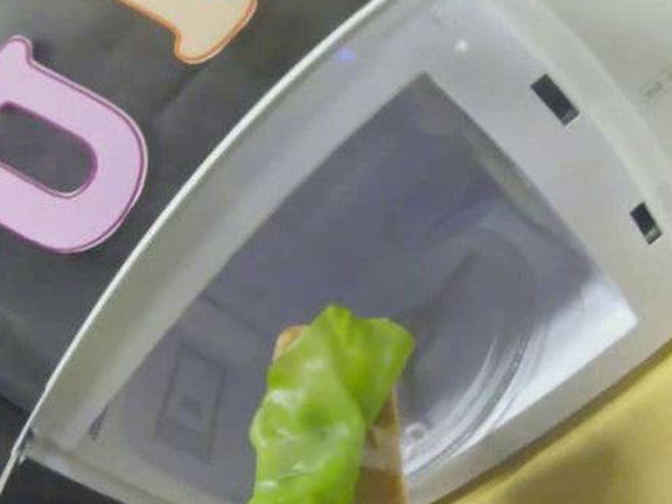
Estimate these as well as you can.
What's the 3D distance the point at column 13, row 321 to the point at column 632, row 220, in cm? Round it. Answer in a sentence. A straight line from the point at column 13, row 321 to the point at column 632, row 220 would be 81 cm long.
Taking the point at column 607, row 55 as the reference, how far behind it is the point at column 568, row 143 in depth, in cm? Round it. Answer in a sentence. The range offset of the point at column 568, row 143 beyond the point at column 607, row 55 is 5 cm.
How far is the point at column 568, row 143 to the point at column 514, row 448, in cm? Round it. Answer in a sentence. The point at column 568, row 143 and the point at column 514, row 448 sit about 21 cm from each other.
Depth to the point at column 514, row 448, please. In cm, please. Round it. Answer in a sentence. Relative to the camera, the point at column 514, row 448 sits at a depth of 27 cm.
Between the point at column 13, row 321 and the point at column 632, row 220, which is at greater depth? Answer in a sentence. Depth comparison of the point at column 13, row 321 and the point at column 632, row 220: the farther is the point at column 13, row 321.
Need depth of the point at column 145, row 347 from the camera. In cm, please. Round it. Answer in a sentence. In this image, the depth of the point at column 145, row 347 is roughly 21 cm.
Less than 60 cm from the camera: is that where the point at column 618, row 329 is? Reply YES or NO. YES
